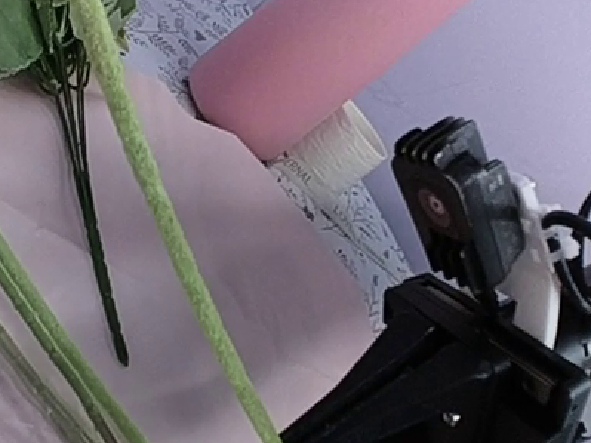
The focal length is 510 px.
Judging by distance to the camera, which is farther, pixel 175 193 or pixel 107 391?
pixel 175 193

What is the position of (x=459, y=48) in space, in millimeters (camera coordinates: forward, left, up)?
(761, -269, 281)

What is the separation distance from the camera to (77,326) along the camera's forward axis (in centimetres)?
21.6

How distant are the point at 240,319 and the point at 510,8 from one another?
2.254 ft

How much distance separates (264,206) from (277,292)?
0.269 ft

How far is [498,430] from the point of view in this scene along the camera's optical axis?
0.168m

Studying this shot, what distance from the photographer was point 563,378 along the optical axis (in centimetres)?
15.0

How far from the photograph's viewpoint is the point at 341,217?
594 millimetres

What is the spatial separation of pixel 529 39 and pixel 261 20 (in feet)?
1.675

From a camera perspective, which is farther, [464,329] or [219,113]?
[219,113]

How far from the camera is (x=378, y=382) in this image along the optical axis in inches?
6.98

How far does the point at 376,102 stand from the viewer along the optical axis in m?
0.825

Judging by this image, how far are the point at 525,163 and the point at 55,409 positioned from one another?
72.4cm

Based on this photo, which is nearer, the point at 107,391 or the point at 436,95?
the point at 107,391

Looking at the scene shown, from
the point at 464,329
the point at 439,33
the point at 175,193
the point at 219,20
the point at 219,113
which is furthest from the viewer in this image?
the point at 439,33

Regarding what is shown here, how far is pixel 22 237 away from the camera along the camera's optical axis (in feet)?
0.693

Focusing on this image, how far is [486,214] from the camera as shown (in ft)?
0.483

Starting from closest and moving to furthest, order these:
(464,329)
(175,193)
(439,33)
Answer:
1. (464,329)
2. (175,193)
3. (439,33)

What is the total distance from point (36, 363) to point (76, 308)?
0.134 ft

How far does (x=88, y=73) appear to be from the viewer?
0.267 metres

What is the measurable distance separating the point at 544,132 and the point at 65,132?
2.250ft

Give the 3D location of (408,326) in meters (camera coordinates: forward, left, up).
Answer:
(0.192, -0.045, -0.041)

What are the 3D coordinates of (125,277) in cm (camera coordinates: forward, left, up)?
(25.8, 9.1, -3.0)
